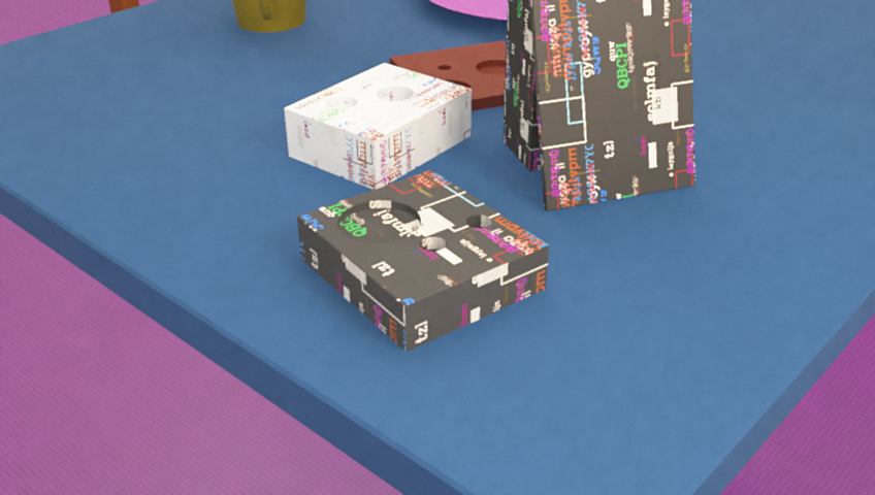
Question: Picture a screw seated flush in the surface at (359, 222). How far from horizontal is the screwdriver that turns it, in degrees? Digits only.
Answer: 90

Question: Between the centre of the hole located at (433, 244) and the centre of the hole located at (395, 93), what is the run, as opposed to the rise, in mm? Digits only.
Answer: 188

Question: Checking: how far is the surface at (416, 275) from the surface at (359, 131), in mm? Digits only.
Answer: 161

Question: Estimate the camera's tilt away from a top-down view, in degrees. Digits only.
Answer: 58

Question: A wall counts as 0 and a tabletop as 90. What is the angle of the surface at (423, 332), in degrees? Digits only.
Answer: 0

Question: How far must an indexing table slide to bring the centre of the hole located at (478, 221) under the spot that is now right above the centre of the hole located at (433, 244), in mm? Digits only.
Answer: 35

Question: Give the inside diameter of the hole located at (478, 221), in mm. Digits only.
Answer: 15

